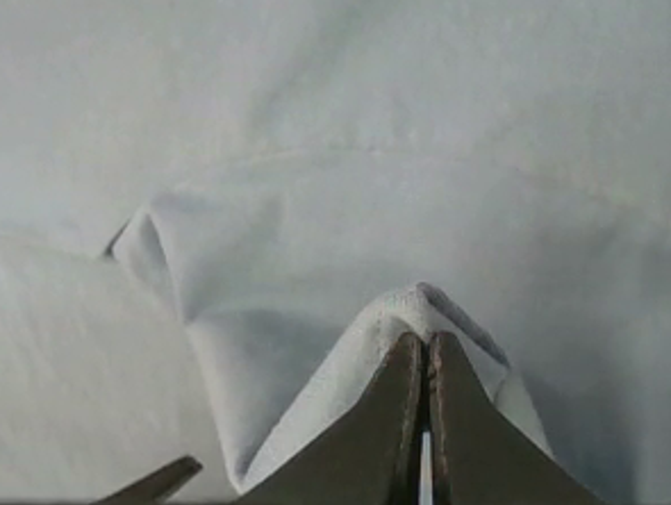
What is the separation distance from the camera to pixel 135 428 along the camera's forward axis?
369 mm

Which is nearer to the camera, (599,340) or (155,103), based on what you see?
(599,340)

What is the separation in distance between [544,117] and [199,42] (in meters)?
0.116

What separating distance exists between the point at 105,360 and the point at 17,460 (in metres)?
0.133

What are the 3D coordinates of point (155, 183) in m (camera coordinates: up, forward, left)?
(0.023, 0.304, 0.059)

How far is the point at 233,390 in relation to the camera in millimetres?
265

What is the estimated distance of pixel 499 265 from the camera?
0.216 m

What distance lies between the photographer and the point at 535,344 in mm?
215

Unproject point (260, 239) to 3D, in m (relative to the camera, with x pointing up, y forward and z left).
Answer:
(0.004, 0.269, 0.022)

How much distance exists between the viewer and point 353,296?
9.87 inches

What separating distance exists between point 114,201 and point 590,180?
0.189 meters

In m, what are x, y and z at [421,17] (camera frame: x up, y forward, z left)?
(0.056, 0.209, -0.021)

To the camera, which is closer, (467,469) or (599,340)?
(467,469)

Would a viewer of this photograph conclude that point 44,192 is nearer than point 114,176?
No

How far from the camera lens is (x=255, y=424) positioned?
10.10 inches

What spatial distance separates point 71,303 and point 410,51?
0.693ft

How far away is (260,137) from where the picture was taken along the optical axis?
261 millimetres

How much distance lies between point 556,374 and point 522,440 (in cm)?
12.3

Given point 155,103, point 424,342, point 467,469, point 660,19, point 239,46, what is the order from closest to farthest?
point 467,469, point 424,342, point 660,19, point 239,46, point 155,103

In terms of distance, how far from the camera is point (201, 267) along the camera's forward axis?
0.927 feet

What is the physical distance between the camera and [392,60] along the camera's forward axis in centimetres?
21.9

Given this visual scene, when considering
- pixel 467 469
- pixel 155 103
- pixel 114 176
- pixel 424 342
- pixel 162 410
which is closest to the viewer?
pixel 467 469
